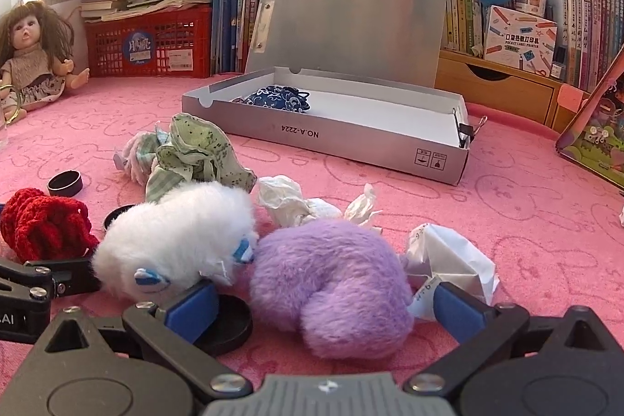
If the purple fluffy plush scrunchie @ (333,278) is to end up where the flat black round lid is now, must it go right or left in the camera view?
left
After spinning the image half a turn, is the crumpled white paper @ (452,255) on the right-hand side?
no
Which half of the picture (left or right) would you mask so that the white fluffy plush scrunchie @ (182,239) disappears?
left
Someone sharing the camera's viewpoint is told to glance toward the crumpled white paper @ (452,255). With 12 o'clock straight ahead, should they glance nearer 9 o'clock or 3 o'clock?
3 o'clock
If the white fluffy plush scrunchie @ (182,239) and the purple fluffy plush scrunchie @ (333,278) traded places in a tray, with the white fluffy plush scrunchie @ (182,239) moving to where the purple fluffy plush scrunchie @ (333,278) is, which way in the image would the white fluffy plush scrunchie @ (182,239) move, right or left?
right
